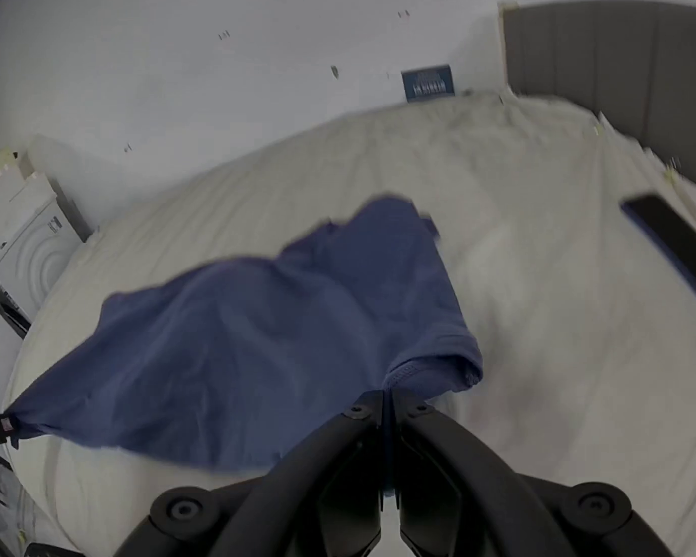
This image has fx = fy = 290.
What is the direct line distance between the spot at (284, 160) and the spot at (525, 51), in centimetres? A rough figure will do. Approx. 74 cm.
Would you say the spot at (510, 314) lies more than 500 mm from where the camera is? Nope.
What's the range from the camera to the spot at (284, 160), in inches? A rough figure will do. Approx. 27 in.
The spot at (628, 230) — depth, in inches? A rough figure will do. Approx. 8 in.
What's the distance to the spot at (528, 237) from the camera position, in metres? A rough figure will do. Approx. 0.25 m.
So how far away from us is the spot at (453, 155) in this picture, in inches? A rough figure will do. Approx. 17 in.
